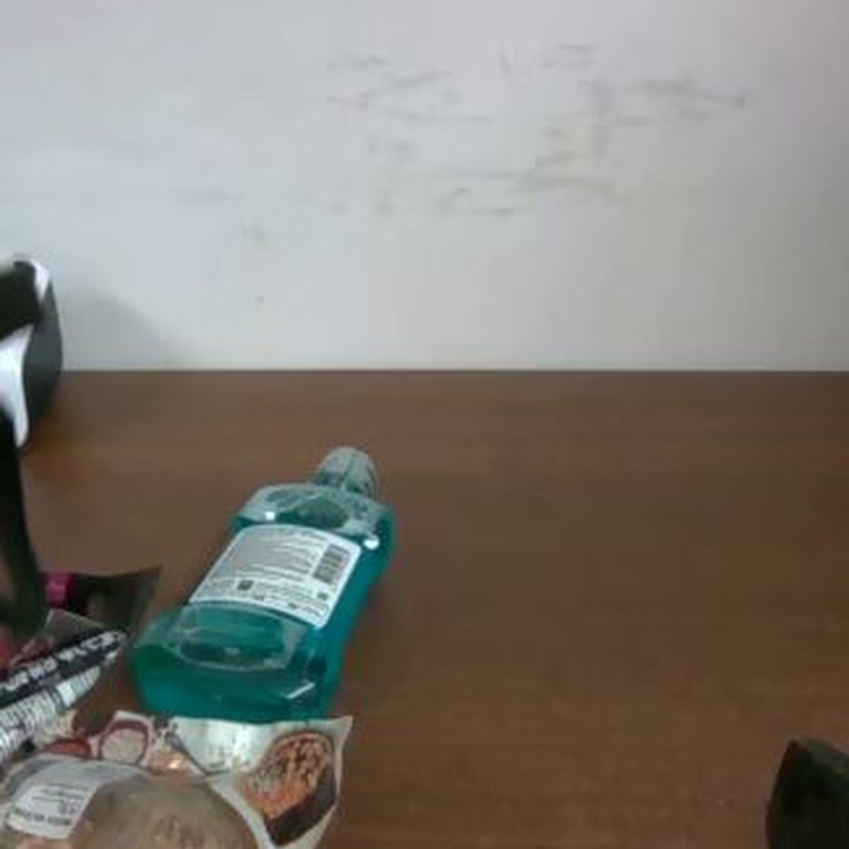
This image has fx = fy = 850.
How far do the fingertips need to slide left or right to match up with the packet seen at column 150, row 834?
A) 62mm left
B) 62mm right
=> A
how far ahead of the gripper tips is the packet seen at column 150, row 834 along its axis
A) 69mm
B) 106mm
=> B
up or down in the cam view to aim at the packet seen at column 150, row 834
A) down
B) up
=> A
